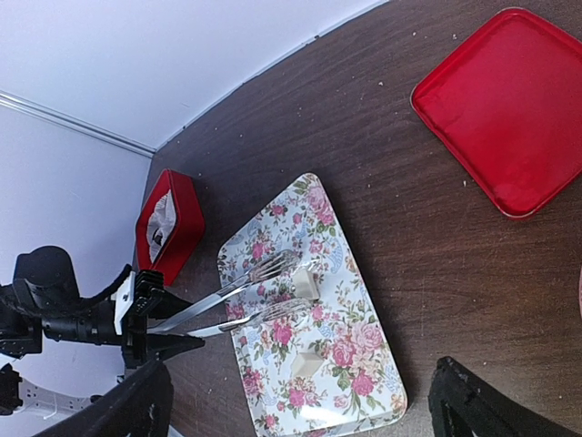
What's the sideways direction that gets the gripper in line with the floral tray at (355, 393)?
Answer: right
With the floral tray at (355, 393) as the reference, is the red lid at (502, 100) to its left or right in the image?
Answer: right
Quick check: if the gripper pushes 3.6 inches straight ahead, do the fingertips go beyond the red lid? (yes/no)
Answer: no
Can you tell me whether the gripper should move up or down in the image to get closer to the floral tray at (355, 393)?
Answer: down
